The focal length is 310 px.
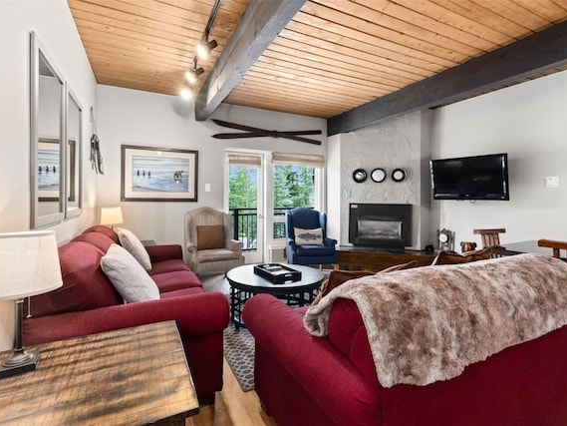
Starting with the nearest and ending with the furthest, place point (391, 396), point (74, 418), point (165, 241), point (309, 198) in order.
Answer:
1. point (74, 418)
2. point (391, 396)
3. point (165, 241)
4. point (309, 198)

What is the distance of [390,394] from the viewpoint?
3.10 ft

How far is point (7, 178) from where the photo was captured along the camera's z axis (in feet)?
4.11

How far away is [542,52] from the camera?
273cm

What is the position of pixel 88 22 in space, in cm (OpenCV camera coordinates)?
(-160, -156, 253)

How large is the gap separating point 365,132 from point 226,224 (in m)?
2.77

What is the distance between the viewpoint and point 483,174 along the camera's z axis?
4123 millimetres

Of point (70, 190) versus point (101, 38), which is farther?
point (101, 38)

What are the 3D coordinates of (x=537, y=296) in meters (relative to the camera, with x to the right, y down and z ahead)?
(1.04, 0.34, 1.31)

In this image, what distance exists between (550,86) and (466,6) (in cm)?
215

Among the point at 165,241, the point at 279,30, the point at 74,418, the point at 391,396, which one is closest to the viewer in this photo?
the point at 74,418

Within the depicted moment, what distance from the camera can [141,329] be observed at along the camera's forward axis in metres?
1.36

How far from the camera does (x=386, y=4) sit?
233cm

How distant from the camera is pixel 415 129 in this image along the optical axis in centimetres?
498

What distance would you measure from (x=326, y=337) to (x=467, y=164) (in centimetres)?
402

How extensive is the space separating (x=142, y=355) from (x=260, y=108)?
4.46 meters

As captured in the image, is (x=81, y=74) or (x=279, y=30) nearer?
(x=279, y=30)

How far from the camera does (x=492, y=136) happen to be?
4.27m

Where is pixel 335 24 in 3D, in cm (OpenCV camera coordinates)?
(42, -154, 258)

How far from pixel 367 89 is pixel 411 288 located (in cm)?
362

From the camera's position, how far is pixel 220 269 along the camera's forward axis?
394 cm

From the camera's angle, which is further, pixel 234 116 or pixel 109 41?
pixel 234 116

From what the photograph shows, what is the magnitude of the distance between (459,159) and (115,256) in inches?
171
